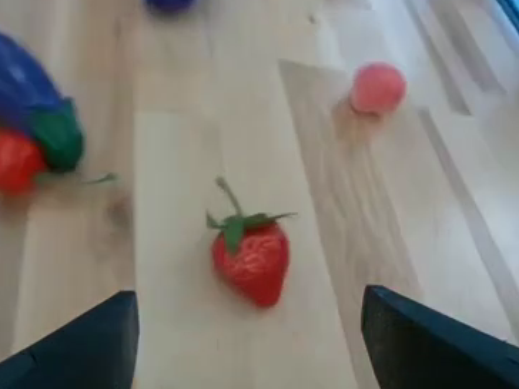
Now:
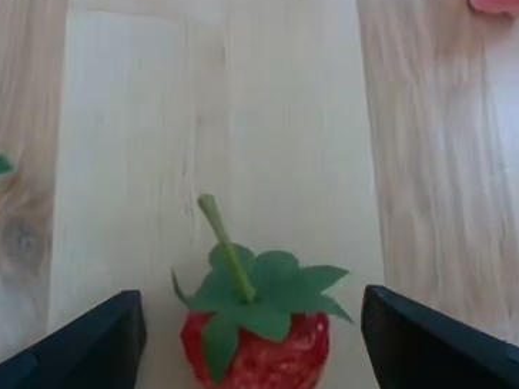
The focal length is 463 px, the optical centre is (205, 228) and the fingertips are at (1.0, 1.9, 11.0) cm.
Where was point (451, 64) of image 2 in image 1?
[347, 139]
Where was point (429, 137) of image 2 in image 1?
[339, 173]
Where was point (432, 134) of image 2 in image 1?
[340, 172]
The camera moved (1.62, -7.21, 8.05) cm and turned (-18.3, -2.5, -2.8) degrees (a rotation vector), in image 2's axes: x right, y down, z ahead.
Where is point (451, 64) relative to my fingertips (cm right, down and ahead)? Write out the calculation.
In image 1: (347, 139)
Lens distortion: small
Corrected for the turn = (347, 139) rotated by (18.3, 2.5, 2.8) degrees = (397, -24)
Shift in y = -24 - 64 = -88 px
Pixels from centre = -24 - 228 = -252 px
Depth = (focal length × move down - pixels from centre × move ahead) / shift = (463 × (-7.21) - (-252) × 8.05) / (-88) = (-3338.23 - (-2028.6)) / (-88) = -1309.63 / (-88) = 14.9 cm
Right of the camera = (x - centre x) × depth / focal length = (451 - 205) × 14.9 / 463 = 7.9 cm
Down from the camera = (y - centre y) × depth / focal length = (64 - 228) × 14.9 / 463 = -5.3 cm
From the fingertips = (right, down, depth) - fingertips = (7.9, -5.3, 14.9) - (1.0, 1.9, 11.0) = (6.9, -7.2, 3.9) cm
Would closing now pinch that exact spot? no
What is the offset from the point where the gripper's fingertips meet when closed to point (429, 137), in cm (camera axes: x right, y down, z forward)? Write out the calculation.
In image 1: (339, 173)
Lens distortion: small
Corrected for the turn = (339, 173) rotated by (18.3, 2.5, 2.8) degrees = (382, 18)
Shift in y = 18 - 137 = -119 px
Pixels from centre = 18 - 228 = -210 px
Depth = (focal length × move down - pixels from centre × move ahead) / shift = (463 × (-7.21) - (-210) × 8.05) / (-119) = (-3338.23 - (-1690.5)) / (-119) = -1647.73 / (-119) = 13.8 cm
Right of the camera = (x - centre x) × depth / focal length = (429 - 205) × 13.8 / 463 = 6.7 cm
Down from the camera = (y - centre y) × depth / focal length = (137 - 228) × 13.8 / 463 = -2.7 cm
From the fingertips = (right, down, depth) - fingertips = (6.7, -2.7, 13.8) - (1.0, 1.9, 11.0) = (5.7, -4.6, 2.8) cm
Would closing now pinch that exact spot? no
